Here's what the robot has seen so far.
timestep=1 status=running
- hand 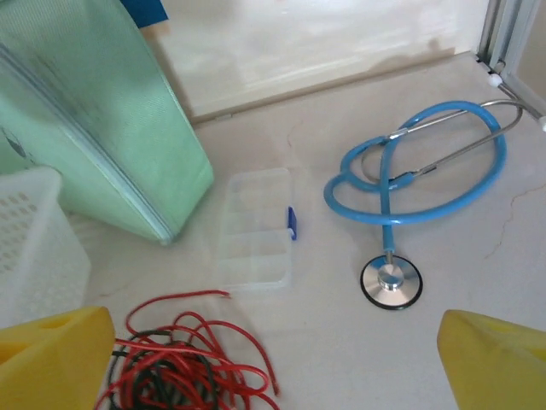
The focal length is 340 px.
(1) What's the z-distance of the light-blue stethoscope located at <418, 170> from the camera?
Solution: Somewhere near 0.321 m.
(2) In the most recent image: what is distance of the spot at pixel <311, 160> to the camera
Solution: About 0.369 m.
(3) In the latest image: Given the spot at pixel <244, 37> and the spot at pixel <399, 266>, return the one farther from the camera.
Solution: I think the spot at pixel <244, 37>.
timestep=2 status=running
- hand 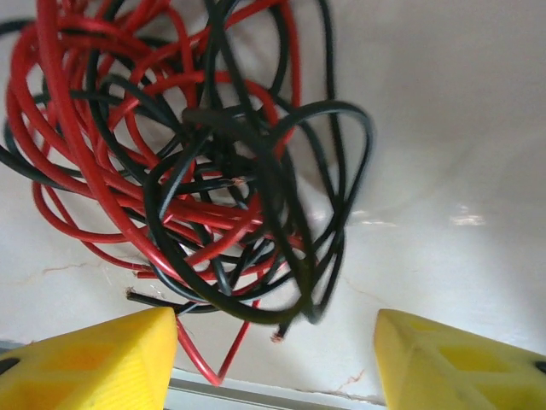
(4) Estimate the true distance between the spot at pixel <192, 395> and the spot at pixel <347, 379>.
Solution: Approximately 0.098 m.
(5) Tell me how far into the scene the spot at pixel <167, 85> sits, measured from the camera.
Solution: Roughly 0.116 m.
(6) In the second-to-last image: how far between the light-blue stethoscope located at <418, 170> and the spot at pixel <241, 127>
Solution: Approximately 0.225 m.
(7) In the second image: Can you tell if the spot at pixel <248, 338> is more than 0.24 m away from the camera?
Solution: no
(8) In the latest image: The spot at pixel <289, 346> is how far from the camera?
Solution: Roughly 0.166 m from the viewpoint.
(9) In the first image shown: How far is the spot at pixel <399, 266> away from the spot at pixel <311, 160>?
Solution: Straight line: 0.154 m.
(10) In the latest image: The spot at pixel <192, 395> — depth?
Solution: Estimated at 0.201 m.
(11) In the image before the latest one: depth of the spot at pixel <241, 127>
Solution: Somewhere near 0.438 m.
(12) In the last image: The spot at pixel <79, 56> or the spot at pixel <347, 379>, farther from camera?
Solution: The more distant is the spot at pixel <347, 379>.
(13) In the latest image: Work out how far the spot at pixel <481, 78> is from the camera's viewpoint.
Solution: The spot at pixel <481, 78> sits about 0.102 m away.
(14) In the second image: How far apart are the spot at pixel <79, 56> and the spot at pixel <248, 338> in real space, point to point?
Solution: The distance is about 0.146 m.
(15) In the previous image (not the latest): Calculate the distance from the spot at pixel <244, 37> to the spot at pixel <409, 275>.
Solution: That's roughly 0.336 m.
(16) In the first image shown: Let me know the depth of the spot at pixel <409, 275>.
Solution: I'd estimate 0.257 m.
